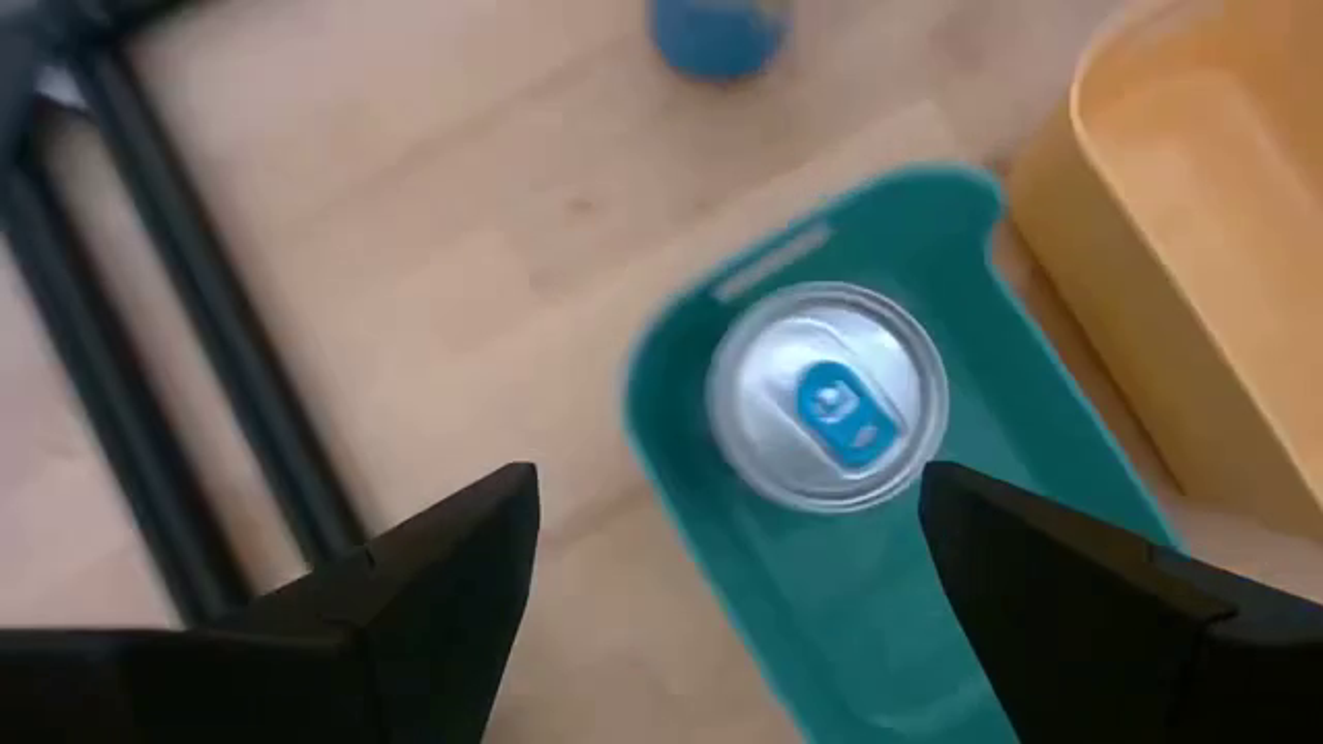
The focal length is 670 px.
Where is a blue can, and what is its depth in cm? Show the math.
Position in the image: (718, 38)
Endpoints: (654, 40), (782, 40)
Apparent span = 782 - 654 = 128 px
Real span: about 5.4 cm
Distance from the camera = focal length * real span / apparent span = 670 * 5.4 / 128 = 28.3 cm
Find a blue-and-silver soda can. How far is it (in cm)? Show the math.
Position in the image: (829, 395)
Endpoints: (708, 397), (947, 397)
Apparent span = 947 - 708 = 239 px
Real span: about 5.5 cm
Distance from the camera = focal length * real span / apparent span = 670 * 5.5 / 239 = 15.4 cm
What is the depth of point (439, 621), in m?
0.077
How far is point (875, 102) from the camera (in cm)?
30.1
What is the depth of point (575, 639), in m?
0.279
